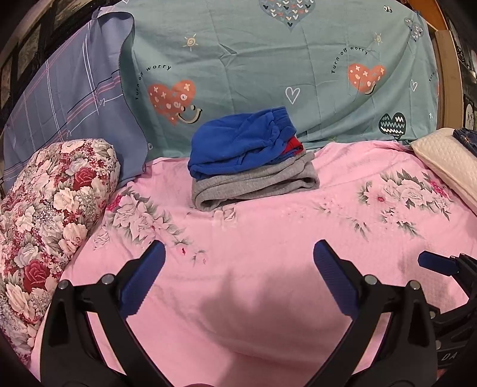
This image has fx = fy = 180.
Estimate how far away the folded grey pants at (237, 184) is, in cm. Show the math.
Physical size ≈ 23.1 cm
Edges: (191, 194), (314, 168)
Size in the image = √((314 − 191)² + (194 − 168)²) = 126 px
Depth = focal length × physical size / size in the image = 180 × 23.1 / 126 = 33.0 cm
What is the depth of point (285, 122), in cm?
31.5
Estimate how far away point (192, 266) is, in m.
0.243
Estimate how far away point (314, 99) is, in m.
0.429
